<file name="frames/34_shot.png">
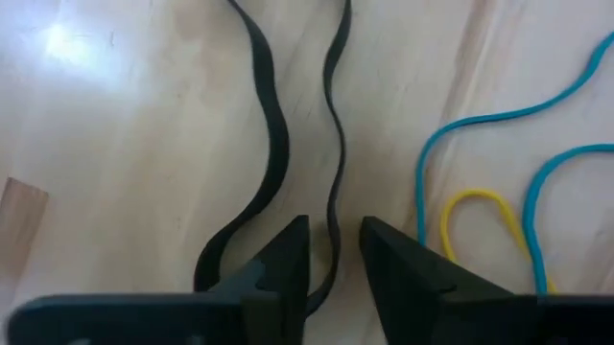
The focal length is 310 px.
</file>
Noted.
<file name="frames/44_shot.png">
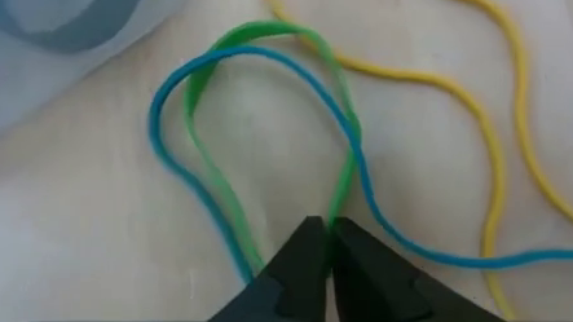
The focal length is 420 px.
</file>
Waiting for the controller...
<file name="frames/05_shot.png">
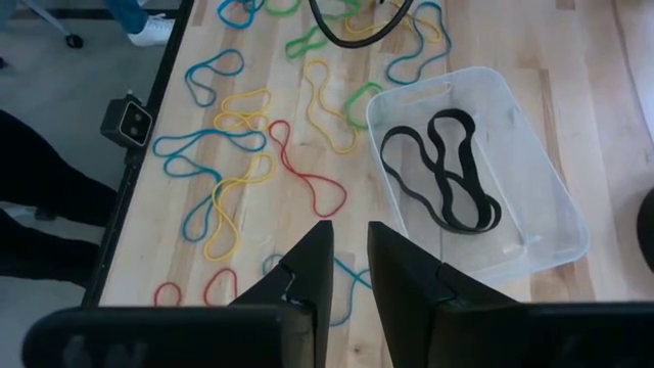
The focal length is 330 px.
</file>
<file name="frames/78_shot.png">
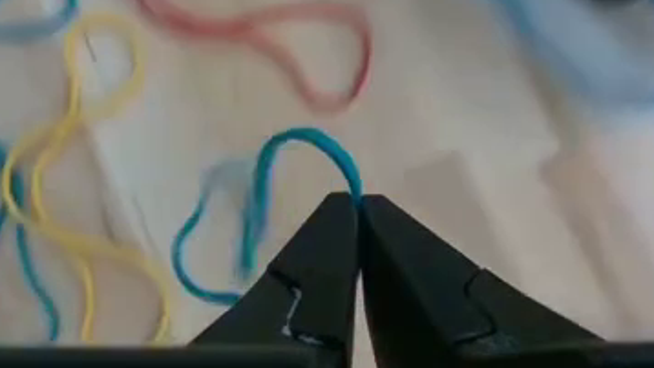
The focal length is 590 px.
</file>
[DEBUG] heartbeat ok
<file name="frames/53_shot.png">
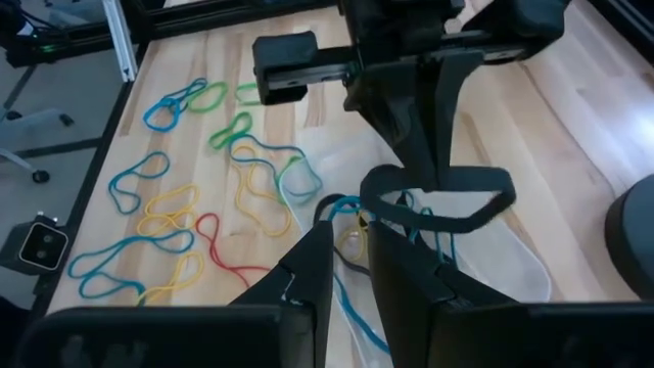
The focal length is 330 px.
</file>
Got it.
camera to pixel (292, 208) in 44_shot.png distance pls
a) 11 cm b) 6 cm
a
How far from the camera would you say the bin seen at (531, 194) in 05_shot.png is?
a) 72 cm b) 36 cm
b
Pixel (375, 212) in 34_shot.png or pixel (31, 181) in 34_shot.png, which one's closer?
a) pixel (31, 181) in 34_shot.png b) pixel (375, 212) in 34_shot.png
b
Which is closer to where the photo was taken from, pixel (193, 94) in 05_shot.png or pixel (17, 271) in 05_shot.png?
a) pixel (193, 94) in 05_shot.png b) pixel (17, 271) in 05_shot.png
a
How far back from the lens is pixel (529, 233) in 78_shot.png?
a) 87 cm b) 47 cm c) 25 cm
c
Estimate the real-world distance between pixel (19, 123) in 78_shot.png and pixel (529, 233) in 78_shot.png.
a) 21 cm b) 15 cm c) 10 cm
a
